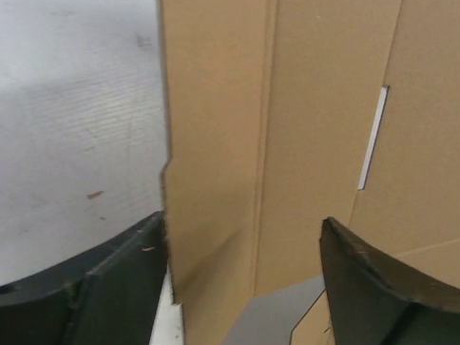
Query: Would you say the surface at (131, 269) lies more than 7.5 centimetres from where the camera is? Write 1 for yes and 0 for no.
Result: 1
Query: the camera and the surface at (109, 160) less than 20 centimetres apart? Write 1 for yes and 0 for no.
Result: 0
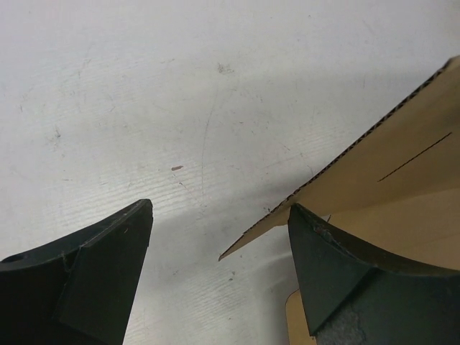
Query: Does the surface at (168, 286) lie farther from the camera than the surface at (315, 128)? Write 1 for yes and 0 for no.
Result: 0
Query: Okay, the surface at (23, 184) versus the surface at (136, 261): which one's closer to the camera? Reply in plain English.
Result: The surface at (136, 261), by the look of it.
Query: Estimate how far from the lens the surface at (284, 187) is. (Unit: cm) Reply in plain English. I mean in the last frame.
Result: 32.6 centimetres, roughly.
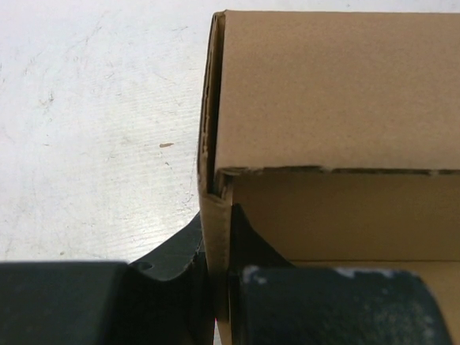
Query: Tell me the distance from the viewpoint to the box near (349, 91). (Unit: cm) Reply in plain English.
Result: Roughly 6.8 centimetres from the viewpoint.
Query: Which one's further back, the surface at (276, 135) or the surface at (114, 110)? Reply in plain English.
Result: The farther one is the surface at (114, 110).
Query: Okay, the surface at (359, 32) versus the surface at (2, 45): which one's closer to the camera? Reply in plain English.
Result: It's the surface at (359, 32).
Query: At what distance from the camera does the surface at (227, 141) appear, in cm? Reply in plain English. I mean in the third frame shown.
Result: Estimated at 6.2 centimetres.
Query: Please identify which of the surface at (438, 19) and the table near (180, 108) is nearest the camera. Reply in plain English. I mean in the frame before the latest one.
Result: The table near (180, 108) is closest.
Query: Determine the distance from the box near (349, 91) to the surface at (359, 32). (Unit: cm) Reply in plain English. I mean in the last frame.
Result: The distance is about 2.3 centimetres.
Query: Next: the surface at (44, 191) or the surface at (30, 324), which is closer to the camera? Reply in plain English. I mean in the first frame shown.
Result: Pretty sure it's the surface at (30, 324).
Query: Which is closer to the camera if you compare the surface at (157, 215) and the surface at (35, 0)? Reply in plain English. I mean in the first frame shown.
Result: The surface at (157, 215), it seems.
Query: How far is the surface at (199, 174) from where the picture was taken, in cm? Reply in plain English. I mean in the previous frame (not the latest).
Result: 30.9 centimetres or so.
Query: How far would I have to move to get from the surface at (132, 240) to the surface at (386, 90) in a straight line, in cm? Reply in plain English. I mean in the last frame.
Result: It's about 23.0 centimetres.
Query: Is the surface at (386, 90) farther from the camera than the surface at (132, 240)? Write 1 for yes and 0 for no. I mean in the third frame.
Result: 0
